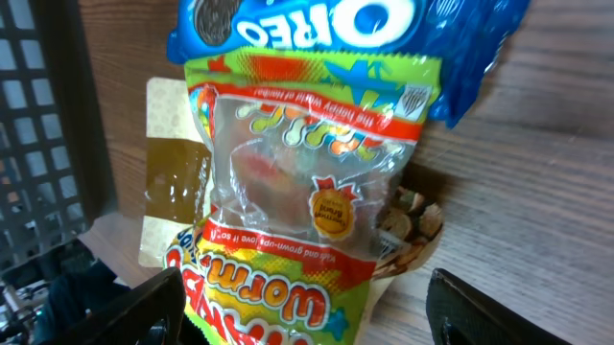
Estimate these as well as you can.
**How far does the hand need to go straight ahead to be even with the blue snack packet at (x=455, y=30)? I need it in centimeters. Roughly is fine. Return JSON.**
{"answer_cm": 4}

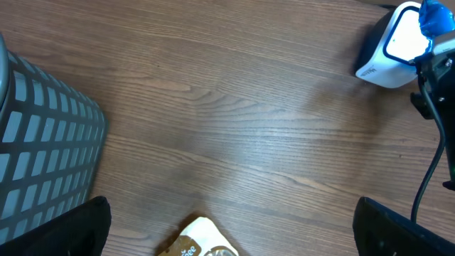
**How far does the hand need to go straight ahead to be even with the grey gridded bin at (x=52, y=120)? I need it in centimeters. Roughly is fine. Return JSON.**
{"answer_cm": 15}

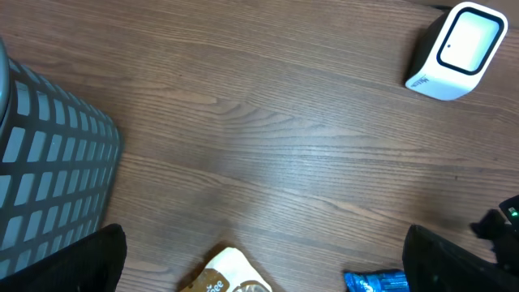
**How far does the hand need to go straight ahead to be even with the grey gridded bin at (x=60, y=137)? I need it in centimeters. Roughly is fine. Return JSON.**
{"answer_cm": 15}

